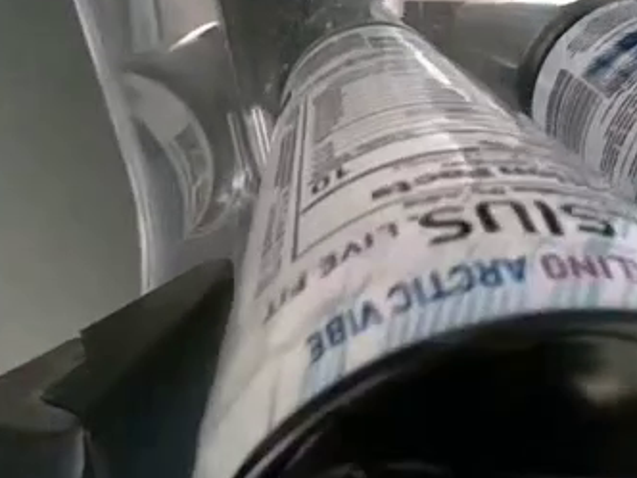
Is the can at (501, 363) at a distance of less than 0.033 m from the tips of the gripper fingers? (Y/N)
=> N
